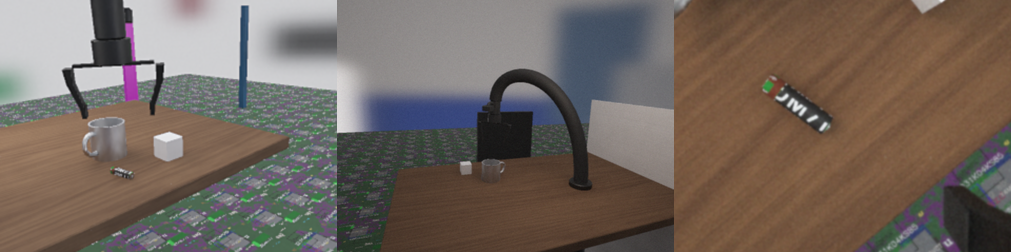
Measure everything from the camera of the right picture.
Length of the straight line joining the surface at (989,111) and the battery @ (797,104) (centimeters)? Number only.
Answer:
13.3
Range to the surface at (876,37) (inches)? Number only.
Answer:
10.5
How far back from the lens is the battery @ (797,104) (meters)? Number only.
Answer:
0.256
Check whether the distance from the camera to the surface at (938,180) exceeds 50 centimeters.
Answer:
No
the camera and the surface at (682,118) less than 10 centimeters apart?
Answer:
No
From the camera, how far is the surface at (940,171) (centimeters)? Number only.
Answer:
28.2
